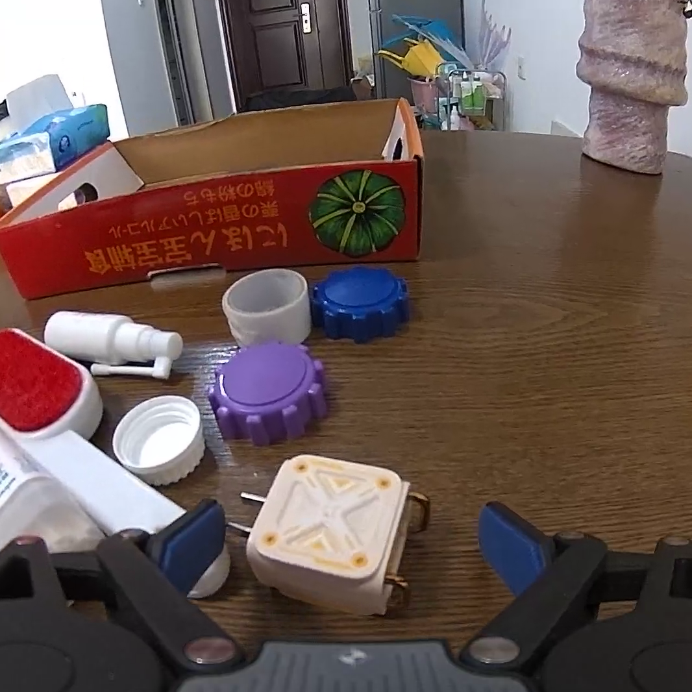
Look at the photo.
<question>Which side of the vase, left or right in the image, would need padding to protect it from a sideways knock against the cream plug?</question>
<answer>Left.</answer>
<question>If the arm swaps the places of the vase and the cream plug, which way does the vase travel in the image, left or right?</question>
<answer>Left.</answer>
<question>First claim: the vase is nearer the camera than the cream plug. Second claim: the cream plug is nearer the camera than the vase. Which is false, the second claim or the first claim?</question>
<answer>The first claim.</answer>
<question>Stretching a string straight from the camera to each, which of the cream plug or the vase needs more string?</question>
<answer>The vase.</answer>
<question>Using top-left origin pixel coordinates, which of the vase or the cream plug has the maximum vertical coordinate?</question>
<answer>The cream plug.</answer>
